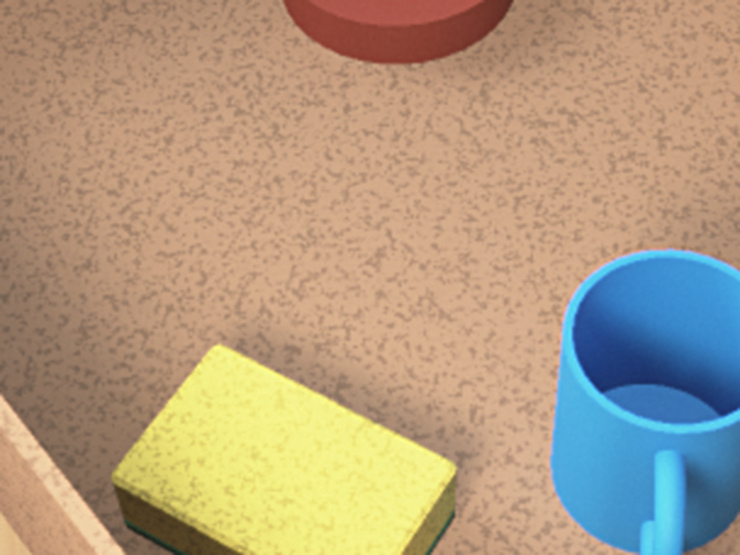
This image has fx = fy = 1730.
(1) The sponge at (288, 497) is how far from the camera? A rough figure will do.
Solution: Around 59 centimeters.
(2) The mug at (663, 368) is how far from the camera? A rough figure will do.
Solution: Around 64 centimeters.
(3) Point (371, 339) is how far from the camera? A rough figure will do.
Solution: Around 67 centimeters.
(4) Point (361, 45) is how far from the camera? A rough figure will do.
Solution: Around 75 centimeters.
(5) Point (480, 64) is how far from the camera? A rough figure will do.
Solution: Around 75 centimeters.
